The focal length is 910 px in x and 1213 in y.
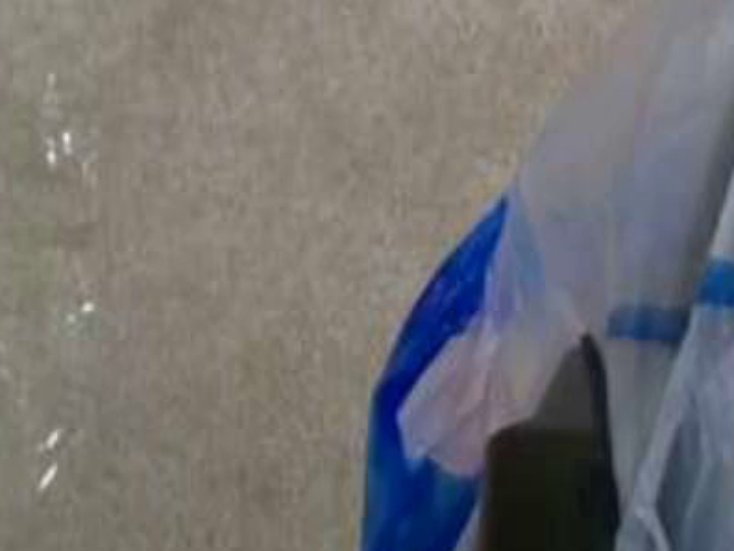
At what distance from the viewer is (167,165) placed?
0.495m

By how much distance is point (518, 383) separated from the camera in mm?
138

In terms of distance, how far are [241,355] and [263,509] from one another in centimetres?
6.0

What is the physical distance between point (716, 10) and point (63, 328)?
39.7cm

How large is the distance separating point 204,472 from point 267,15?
7.84 inches

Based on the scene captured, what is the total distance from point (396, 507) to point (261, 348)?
0.326 meters

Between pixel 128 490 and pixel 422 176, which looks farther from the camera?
pixel 422 176

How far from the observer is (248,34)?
532mm

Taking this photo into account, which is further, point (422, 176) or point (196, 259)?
point (422, 176)

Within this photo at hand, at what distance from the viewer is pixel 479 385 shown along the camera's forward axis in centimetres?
15.1

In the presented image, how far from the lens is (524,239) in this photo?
14.1 centimetres

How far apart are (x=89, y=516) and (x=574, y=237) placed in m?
0.356

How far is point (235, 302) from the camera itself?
486 mm

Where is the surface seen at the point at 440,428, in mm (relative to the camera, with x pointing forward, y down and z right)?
(158, 20, 13)

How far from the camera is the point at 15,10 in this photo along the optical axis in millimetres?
495

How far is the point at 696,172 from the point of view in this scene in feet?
0.340

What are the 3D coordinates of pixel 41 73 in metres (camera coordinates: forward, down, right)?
(0.490, -0.072, -0.154)

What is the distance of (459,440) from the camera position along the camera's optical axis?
0.153m

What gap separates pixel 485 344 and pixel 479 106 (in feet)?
1.417

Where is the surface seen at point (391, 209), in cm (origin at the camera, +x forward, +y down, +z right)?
(52.9, -2.7, 1.6)

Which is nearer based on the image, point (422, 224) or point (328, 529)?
point (328, 529)
